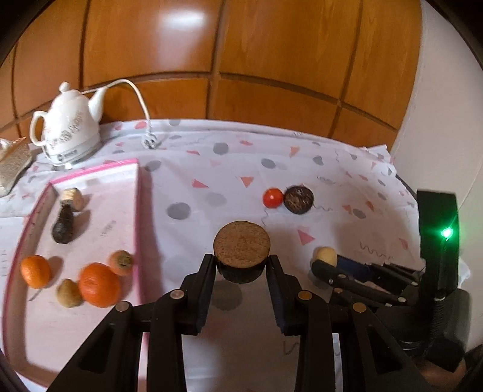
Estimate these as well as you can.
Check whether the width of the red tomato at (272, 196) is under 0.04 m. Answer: yes
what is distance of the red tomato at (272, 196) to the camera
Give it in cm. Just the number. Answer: 25.2
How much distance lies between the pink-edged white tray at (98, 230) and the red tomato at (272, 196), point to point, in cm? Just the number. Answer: 23.3
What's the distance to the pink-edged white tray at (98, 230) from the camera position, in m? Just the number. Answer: 0.176
